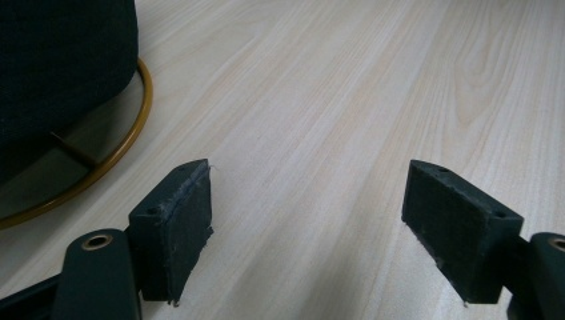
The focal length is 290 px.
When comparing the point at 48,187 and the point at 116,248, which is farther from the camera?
the point at 48,187

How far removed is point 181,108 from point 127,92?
0.043 meters

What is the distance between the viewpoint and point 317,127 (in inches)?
6.87

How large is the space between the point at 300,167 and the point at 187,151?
0.215ft

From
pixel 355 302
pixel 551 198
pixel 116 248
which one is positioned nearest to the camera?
pixel 116 248

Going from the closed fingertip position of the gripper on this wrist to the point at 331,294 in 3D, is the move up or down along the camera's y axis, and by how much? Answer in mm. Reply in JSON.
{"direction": "down", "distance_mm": 49}

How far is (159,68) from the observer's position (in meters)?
0.208

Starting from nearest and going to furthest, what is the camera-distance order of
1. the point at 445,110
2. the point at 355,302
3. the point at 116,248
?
the point at 116,248
the point at 355,302
the point at 445,110

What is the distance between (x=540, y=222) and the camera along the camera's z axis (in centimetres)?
13.8

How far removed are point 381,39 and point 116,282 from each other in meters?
0.232

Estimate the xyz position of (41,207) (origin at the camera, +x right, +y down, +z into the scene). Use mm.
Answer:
(-122, 24, 145)

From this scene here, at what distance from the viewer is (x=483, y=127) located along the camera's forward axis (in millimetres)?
172

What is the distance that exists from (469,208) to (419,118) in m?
0.121

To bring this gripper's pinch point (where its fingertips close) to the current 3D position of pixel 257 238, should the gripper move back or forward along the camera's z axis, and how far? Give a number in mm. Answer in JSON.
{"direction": "forward", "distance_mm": 24}

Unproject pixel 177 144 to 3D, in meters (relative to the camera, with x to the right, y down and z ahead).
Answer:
(-0.061, -0.009, 0.169)

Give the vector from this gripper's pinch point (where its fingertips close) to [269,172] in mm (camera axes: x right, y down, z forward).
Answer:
(-17, -1, 44)

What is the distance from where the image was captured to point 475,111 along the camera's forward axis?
0.179 metres

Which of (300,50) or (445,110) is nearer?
(445,110)

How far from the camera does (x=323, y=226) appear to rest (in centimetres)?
14.0

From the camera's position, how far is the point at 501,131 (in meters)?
0.170

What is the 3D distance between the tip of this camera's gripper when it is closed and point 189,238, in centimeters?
5.0

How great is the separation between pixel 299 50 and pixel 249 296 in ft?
0.562

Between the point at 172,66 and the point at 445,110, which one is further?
the point at 172,66

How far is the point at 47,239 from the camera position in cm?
13.8

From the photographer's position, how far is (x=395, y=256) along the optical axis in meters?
0.131

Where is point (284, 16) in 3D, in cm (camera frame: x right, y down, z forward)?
(0.1, -12.1, 24.4)
